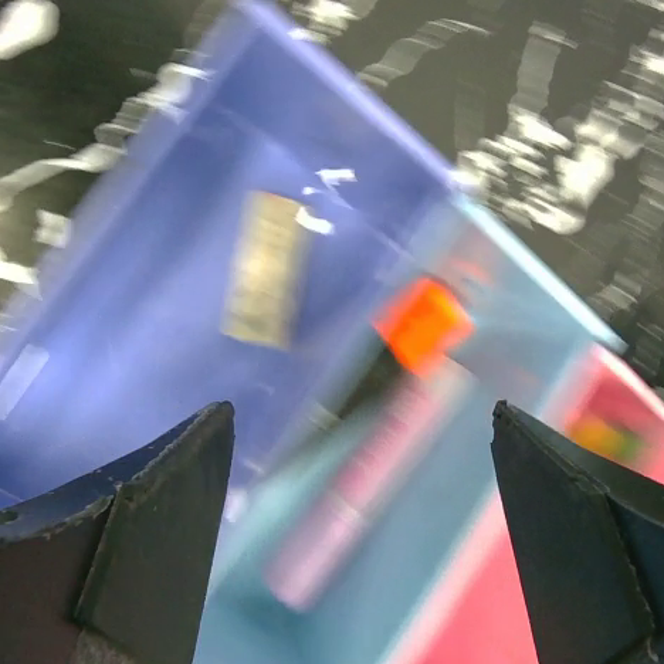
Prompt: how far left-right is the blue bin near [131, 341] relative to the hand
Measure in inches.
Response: Around 3.3 inches left.

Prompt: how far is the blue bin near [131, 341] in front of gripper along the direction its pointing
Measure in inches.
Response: 2.0 inches or so.

